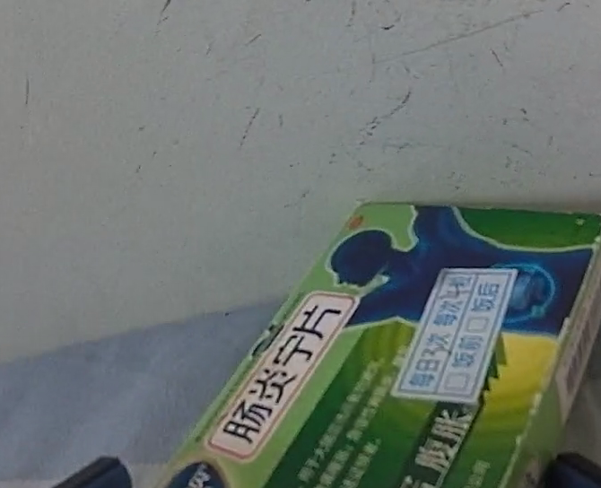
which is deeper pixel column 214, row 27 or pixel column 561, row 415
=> Pixel column 214, row 27, by depth.
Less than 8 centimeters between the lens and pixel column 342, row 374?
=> No
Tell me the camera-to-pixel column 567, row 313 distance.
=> I'd estimate 14.3 centimeters.
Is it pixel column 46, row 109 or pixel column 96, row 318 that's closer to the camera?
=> That's pixel column 46, row 109.
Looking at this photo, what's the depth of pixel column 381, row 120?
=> Roughly 18.1 centimeters.
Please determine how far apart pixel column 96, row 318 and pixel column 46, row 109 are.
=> About 8.2 centimeters apart.
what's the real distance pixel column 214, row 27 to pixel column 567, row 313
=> Looks like 11.0 centimeters.
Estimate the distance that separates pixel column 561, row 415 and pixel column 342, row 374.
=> Around 5.2 centimeters, point to point.
